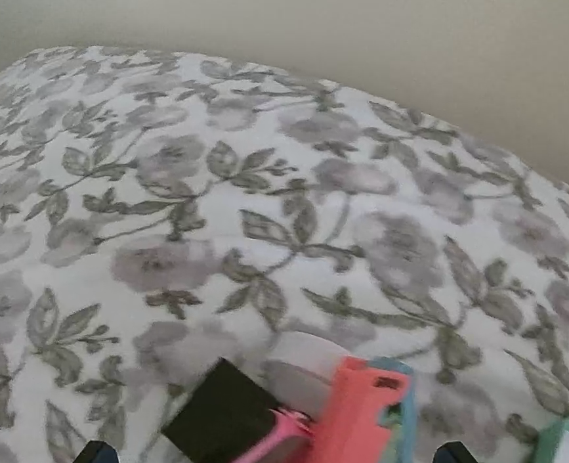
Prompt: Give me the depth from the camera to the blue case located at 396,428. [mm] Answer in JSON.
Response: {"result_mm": 166}

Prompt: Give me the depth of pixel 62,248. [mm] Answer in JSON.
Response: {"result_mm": 283}

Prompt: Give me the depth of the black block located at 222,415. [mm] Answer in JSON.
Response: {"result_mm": 177}

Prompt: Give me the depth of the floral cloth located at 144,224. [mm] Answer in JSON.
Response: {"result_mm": 297}

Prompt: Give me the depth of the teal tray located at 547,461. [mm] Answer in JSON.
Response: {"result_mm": 162}

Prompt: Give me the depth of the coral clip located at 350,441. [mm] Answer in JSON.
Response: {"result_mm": 149}

